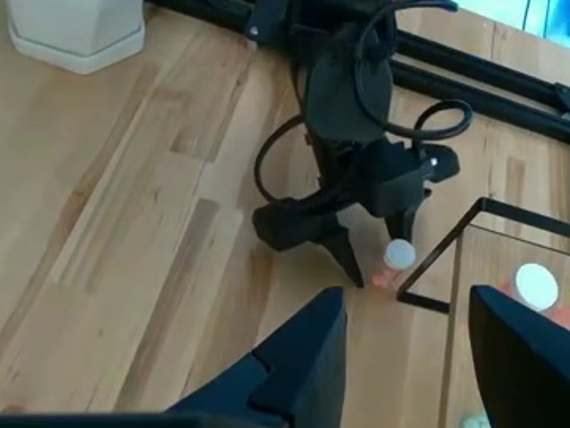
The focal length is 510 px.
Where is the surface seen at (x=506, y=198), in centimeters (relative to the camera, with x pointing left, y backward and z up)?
(-25.2, -55.3, 1.8)

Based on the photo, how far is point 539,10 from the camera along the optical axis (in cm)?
217.2

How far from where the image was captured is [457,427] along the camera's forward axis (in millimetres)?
285

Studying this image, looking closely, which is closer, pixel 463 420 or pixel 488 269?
pixel 463 420

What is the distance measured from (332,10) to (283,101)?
0.670ft

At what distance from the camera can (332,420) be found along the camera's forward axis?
85mm

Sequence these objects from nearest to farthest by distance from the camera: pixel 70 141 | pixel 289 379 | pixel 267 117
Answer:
pixel 289 379, pixel 70 141, pixel 267 117

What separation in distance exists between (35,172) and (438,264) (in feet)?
1.256

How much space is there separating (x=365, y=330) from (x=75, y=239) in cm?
26.4

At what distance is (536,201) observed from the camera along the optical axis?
1.836 feet

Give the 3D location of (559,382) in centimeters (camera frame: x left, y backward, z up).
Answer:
(-3.6, -6.1, -2.2)

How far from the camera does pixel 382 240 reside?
1.662ft

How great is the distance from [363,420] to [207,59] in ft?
1.338

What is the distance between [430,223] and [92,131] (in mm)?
344

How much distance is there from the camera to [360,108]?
1.140ft

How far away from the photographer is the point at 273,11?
1.932 feet

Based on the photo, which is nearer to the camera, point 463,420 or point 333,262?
point 463,420

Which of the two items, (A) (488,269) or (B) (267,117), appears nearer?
(A) (488,269)

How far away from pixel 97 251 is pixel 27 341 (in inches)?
3.37

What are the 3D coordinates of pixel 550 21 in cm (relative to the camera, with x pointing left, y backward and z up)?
(-119.3, -214.8, 87.2)

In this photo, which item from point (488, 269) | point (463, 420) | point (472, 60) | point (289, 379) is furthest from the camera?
point (472, 60)

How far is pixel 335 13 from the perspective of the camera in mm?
372

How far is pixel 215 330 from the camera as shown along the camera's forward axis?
443mm
